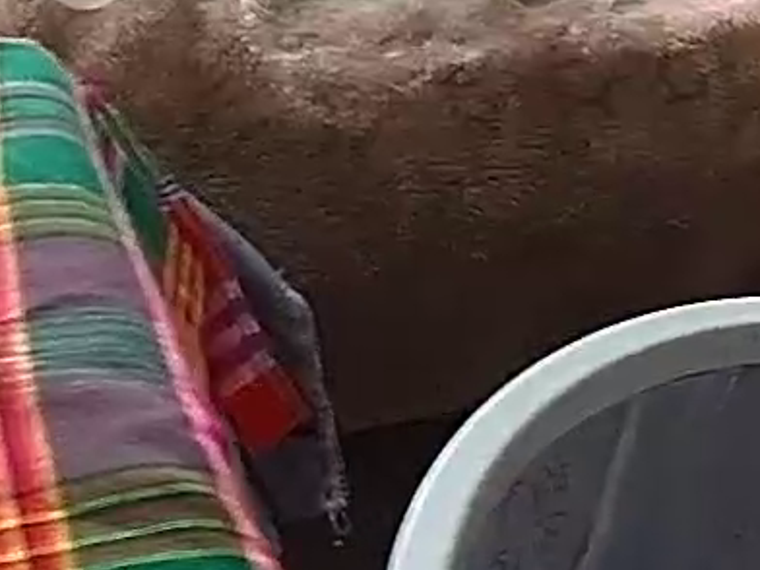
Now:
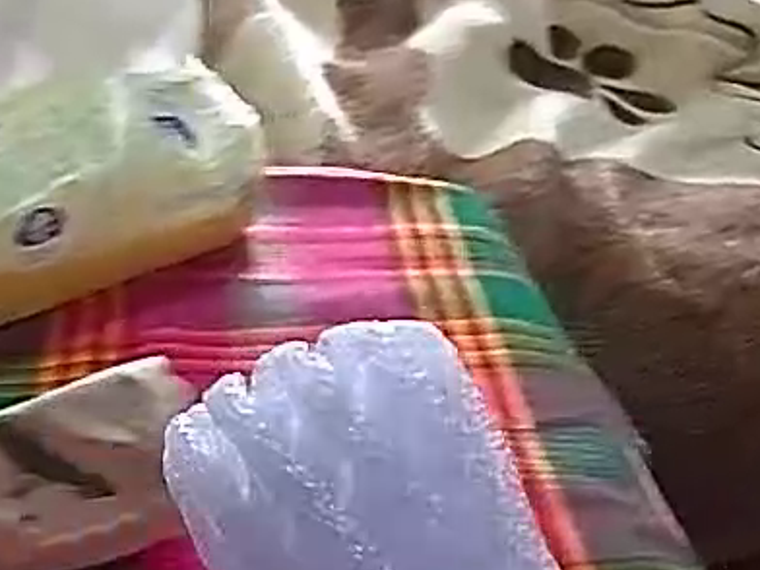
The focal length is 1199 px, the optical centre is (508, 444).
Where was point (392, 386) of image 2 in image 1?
moved
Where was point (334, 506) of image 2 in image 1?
moved
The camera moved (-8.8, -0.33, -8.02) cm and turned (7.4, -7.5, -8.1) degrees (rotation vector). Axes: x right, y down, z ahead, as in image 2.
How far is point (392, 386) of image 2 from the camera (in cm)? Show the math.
In image 1: it moved, so can't triangulate
Depth ≈ 11.5 cm
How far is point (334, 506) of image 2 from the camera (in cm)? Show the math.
In image 1: it moved, so can't triangulate
Depth ≈ 10.8 cm
